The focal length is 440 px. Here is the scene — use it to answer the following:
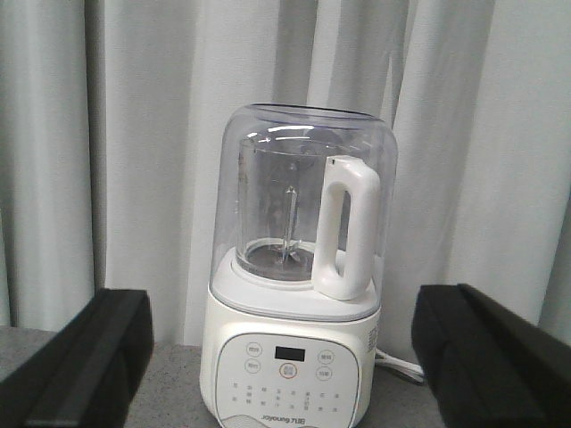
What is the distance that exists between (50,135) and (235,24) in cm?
28.3

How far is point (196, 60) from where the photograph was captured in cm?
60.2

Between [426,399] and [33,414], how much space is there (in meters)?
0.613

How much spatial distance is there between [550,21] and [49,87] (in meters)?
0.632

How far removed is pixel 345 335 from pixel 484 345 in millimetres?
378

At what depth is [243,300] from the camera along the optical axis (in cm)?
45.9

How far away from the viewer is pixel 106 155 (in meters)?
0.595

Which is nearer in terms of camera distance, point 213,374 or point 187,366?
point 213,374

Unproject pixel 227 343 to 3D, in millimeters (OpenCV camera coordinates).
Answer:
(-58, 146, 449)

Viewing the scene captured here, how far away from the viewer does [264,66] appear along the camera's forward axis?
562mm

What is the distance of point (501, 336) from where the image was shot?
86 millimetres

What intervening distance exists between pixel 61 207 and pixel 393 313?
490 mm

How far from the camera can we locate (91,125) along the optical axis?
61.3 centimetres

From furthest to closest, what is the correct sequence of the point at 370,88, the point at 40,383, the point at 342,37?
the point at 370,88
the point at 342,37
the point at 40,383

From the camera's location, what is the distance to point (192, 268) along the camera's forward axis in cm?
63.4

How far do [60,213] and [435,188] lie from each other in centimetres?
51.9

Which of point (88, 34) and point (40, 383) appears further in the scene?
point (88, 34)

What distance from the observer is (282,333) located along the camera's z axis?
0.440 metres

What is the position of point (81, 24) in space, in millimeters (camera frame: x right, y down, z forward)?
(-260, -225, 575)

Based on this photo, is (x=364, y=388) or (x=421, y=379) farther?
(x=421, y=379)

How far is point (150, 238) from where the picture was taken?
0.630 metres

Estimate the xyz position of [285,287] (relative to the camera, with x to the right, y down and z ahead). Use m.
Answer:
(0.001, 0.096, 0.483)

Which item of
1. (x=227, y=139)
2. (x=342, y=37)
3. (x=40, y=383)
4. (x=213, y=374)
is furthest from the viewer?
(x=342, y=37)
